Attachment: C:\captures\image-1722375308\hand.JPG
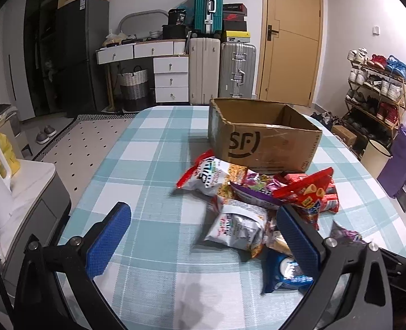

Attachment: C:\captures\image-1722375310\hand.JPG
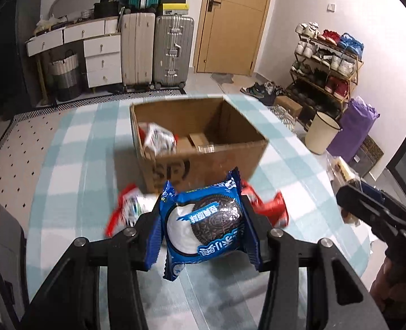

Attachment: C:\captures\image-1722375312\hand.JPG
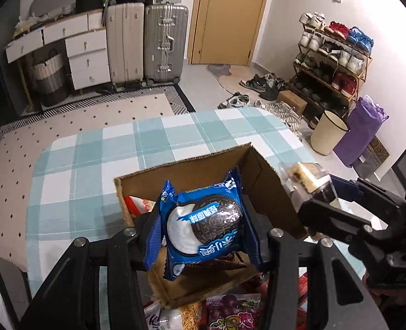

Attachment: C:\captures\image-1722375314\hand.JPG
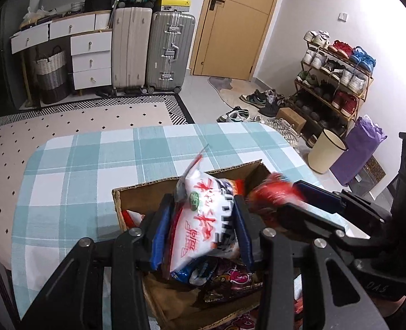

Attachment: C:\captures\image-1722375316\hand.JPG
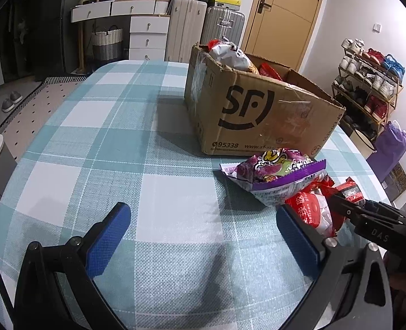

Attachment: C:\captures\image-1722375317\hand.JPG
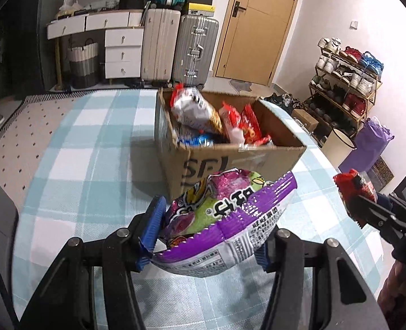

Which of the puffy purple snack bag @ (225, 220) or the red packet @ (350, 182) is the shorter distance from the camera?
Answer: The puffy purple snack bag
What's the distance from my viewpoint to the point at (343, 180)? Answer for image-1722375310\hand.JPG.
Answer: Approx. 12.7 centimetres
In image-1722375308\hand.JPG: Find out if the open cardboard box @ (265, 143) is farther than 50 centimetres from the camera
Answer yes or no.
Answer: No
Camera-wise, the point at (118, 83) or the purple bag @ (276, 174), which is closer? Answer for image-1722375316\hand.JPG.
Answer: The purple bag @ (276, 174)
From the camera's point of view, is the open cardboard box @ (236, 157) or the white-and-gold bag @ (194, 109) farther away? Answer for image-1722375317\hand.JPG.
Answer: The white-and-gold bag
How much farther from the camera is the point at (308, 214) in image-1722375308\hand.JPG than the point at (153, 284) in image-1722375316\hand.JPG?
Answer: 9.2 centimetres
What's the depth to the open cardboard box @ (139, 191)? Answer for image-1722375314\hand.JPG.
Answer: Approx. 18.5 centimetres
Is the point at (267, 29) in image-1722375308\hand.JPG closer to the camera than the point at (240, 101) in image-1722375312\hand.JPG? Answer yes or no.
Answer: No
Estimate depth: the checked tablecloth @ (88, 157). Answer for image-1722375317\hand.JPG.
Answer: Approx. 27.2 centimetres
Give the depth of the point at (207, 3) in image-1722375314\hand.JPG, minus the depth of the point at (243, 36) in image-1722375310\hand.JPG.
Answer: -61.6 centimetres
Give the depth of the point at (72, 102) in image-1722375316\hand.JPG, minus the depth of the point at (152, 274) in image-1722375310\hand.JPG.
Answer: 4.4 centimetres
